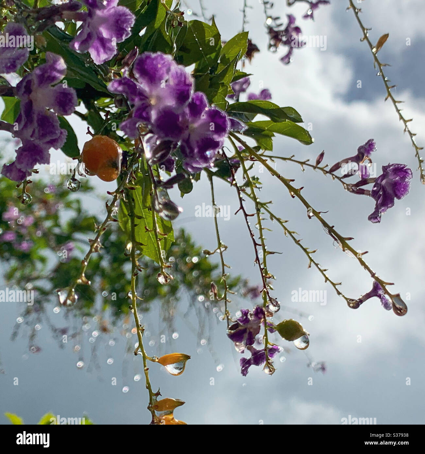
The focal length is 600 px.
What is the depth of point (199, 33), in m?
0.144
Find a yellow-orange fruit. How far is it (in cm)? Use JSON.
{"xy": [102, 157], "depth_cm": 12.3}
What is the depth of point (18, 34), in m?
0.112
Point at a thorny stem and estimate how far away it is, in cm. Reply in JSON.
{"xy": [134, 306], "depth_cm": 13.2}
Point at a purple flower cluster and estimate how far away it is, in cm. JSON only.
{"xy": [171, 111], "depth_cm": 10.8}
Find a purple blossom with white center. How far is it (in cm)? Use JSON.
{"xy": [155, 95], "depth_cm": 10.9}
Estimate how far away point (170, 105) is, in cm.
10.8
